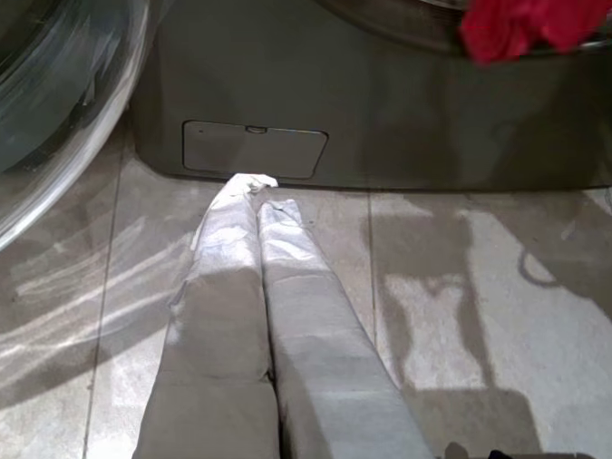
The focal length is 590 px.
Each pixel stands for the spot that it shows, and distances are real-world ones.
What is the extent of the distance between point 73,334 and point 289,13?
0.43 m

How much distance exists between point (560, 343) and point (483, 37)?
44.6cm

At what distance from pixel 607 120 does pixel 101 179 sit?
0.59m

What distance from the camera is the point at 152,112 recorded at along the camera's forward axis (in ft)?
2.04

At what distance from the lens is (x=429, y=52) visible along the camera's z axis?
0.54 m

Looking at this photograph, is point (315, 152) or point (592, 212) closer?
point (315, 152)

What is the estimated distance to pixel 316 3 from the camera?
0.49 meters

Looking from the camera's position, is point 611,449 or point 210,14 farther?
point 611,449

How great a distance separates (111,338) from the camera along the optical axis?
663mm

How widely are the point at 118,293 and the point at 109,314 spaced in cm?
2.8

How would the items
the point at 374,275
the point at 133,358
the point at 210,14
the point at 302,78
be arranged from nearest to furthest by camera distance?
the point at 210,14 → the point at 302,78 → the point at 133,358 → the point at 374,275

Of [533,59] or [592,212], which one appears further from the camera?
[592,212]

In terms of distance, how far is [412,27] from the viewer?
0.53 meters

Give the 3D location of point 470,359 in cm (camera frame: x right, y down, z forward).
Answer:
(19.0, 15.6, 73.9)

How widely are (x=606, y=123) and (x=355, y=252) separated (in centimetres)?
30.5

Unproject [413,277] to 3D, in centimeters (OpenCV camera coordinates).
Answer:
(13.0, 6.0, 77.0)

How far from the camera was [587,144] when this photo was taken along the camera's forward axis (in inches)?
29.28

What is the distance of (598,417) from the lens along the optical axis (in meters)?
0.74

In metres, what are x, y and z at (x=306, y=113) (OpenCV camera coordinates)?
(-0.003, -0.121, 0.628)

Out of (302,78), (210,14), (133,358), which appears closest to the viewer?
(210,14)

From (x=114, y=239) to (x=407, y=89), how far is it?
38.5cm

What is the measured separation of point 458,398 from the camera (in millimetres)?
716

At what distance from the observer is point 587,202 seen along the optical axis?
861mm
